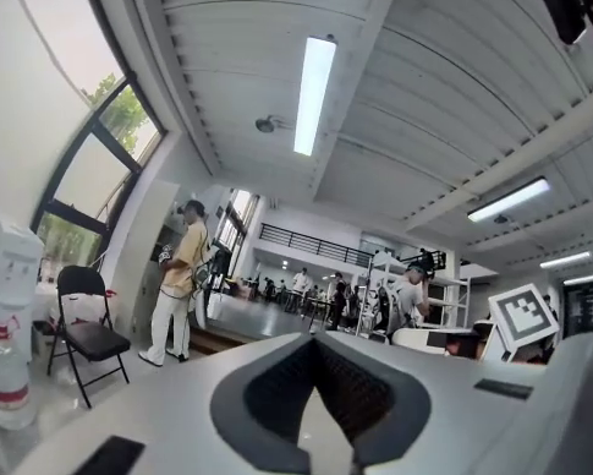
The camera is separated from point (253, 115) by 189 cm.
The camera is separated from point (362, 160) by 216 cm.
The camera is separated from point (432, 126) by 139 cm.
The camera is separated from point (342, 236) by 442 cm.
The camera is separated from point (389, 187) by 249 cm.
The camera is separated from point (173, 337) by 188 cm.
